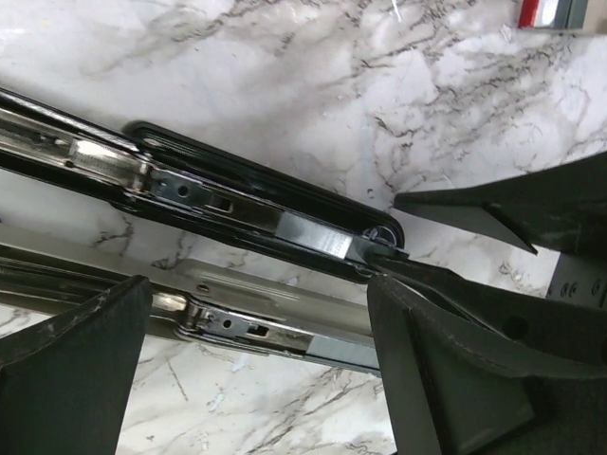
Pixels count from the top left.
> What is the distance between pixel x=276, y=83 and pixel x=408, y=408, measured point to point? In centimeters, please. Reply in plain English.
The distance is about 13.8 cm.
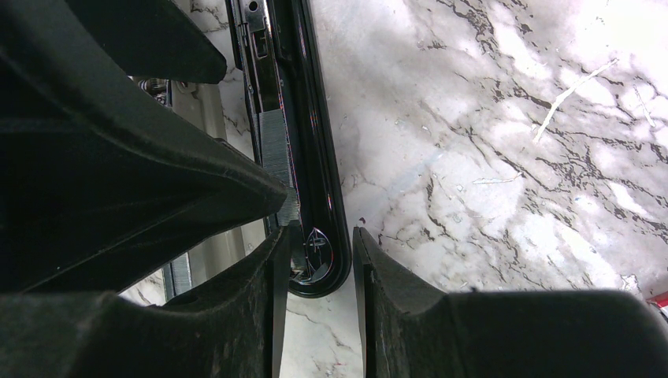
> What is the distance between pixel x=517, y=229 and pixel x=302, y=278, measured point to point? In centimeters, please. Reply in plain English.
The distance is about 9.9 cm.
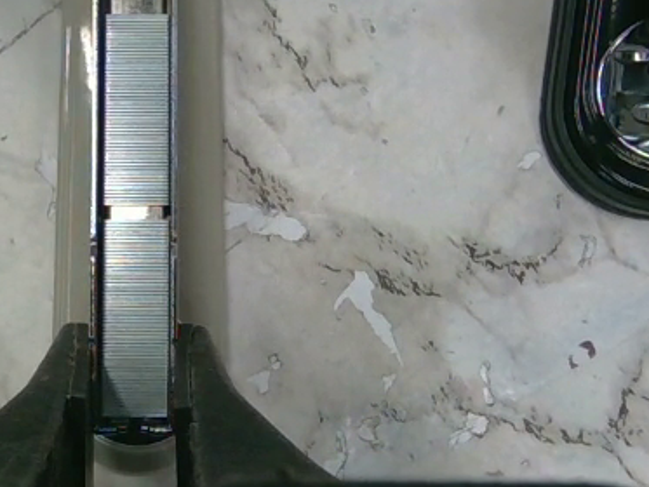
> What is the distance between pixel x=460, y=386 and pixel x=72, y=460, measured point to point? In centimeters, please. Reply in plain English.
The distance is about 9.4 cm.
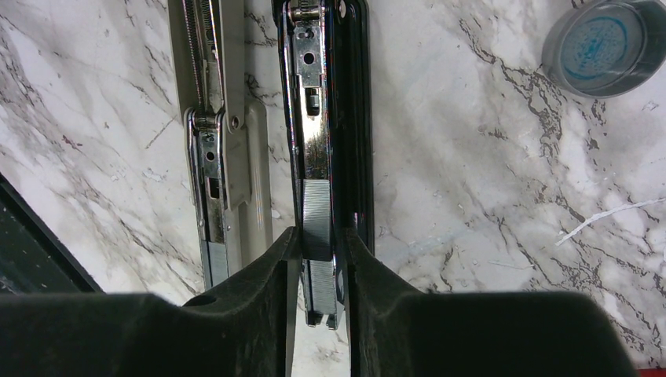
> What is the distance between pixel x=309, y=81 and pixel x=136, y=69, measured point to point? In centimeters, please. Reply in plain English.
The distance is about 10.7 cm.
